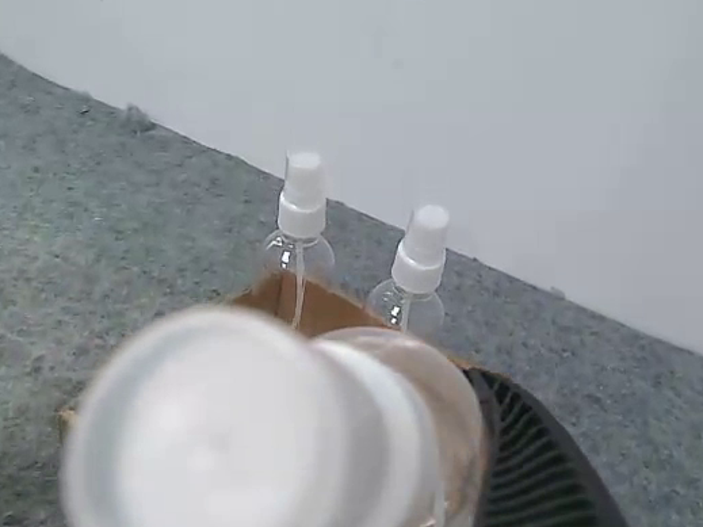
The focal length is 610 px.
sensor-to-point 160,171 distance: 52.8 centimeters.
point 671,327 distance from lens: 46.0 centimeters.
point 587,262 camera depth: 46.4 centimeters.
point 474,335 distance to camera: 43.1 centimeters.
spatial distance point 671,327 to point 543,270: 10.5 centimeters.
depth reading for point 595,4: 37.5 centimeters.
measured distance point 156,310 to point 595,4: 33.8 centimeters.
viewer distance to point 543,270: 48.5 centimeters.
